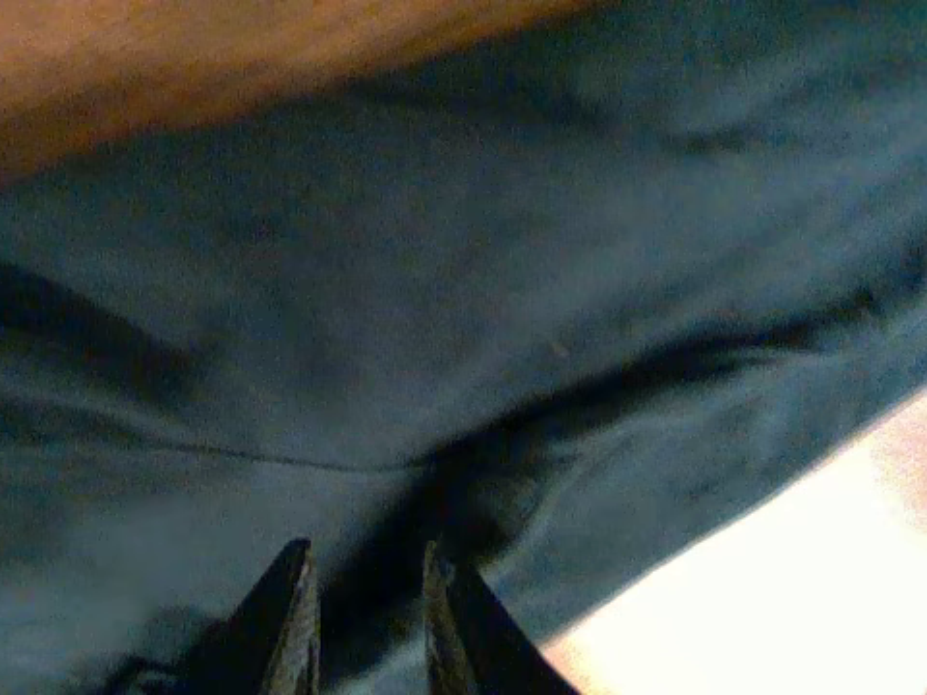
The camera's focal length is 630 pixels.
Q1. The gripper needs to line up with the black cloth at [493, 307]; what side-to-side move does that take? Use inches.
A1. 1.2 inches to the right

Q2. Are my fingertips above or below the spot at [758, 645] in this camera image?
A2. above

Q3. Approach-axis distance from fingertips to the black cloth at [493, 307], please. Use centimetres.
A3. 7.1 centimetres

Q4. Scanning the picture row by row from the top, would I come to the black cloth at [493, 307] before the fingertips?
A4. yes

